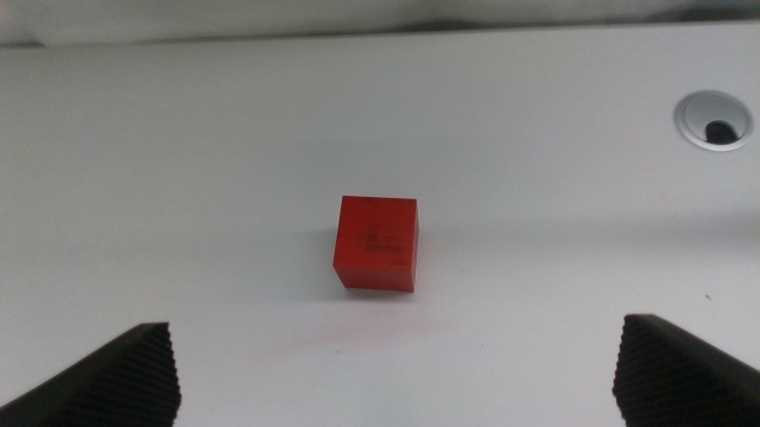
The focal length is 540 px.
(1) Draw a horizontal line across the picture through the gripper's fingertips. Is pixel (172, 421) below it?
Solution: yep
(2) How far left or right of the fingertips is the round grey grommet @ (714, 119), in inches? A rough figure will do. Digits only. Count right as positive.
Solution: 10
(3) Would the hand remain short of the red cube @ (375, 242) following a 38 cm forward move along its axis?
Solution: nope
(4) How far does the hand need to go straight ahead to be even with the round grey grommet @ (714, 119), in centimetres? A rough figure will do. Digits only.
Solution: 32
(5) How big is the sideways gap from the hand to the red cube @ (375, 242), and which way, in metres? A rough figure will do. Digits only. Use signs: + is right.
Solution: -0.01
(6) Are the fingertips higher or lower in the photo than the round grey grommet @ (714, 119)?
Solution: lower
